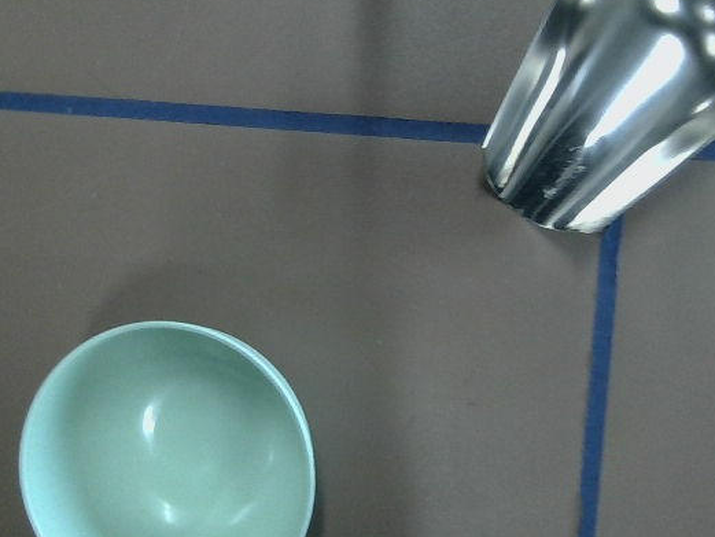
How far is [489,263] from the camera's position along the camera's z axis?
323 millimetres

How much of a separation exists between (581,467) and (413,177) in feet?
0.564

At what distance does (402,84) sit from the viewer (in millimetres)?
323

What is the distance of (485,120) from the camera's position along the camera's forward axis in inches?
12.53

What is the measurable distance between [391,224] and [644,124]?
13.0cm

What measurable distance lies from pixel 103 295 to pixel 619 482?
0.947ft

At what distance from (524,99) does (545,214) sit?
0.186 feet

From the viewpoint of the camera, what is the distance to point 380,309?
1.088 feet

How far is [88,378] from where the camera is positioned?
1.052ft

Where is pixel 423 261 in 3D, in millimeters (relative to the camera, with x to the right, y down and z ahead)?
(34, -4, 327)

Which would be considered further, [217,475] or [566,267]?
[217,475]

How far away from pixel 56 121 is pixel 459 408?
263mm

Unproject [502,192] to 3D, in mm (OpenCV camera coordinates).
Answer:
(73, -38, 313)

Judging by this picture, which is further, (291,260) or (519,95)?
(291,260)

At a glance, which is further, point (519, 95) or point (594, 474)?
point (594, 474)

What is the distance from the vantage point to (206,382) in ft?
1.116

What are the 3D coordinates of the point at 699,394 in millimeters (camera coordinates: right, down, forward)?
(172, 64, 314)

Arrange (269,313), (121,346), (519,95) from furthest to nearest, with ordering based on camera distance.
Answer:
(269,313), (121,346), (519,95)

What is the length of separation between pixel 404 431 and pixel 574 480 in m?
0.090

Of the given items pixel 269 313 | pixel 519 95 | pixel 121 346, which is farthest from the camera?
pixel 269 313

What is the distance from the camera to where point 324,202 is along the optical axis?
0.331 m

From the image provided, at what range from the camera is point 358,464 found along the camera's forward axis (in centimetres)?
33.9

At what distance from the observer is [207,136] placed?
0.337m
